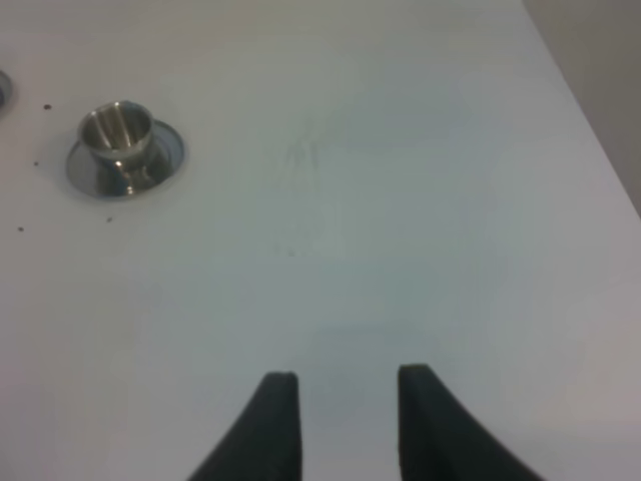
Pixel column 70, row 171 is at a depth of 0.526 metres.
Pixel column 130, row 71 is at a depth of 0.625 metres.
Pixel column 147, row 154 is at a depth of 0.512 metres.
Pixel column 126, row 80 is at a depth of 0.615 metres.
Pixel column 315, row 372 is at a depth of 0.409 metres.
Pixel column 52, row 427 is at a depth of 0.388 metres.
